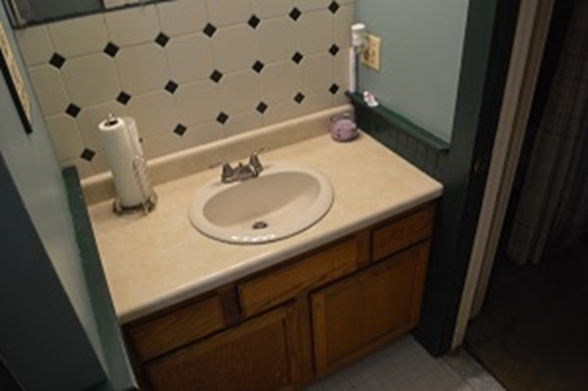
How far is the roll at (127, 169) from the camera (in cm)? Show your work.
Endpoints: (118, 116), (136, 208)
Actual span ≈ 30.0 cm
Span in the image = √((136 − 118)² + (208 − 116)²) = 94 px
Focal length ≈ 440 px
Depth = focal length × actual span ÷ span in the image = 440 × 30.0 ÷ 94 = 140.4 cm
